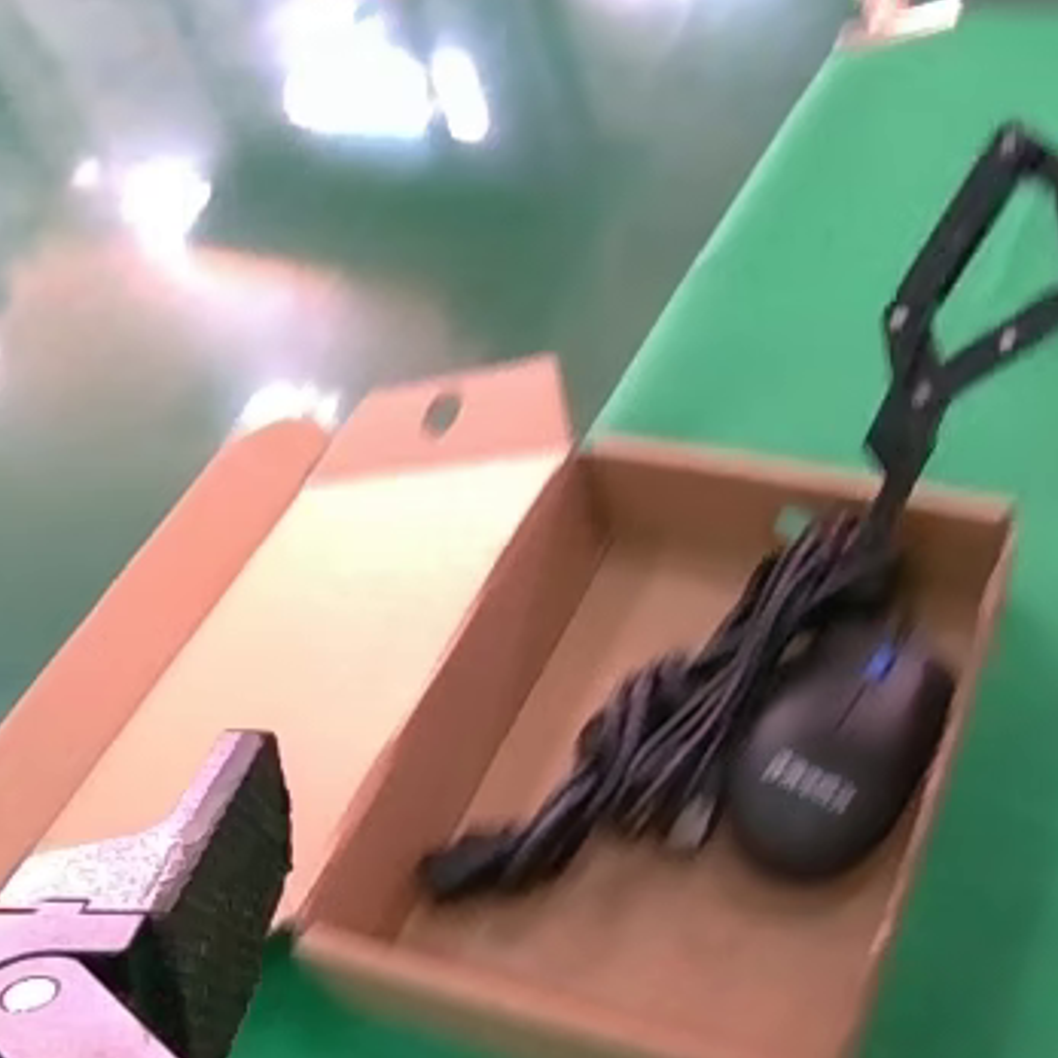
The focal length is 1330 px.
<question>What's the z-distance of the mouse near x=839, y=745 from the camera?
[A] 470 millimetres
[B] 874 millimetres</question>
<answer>A</answer>
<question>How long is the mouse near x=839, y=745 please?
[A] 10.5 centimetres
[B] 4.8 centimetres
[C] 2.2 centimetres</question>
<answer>A</answer>
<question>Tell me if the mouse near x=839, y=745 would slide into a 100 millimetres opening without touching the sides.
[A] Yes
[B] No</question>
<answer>A</answer>
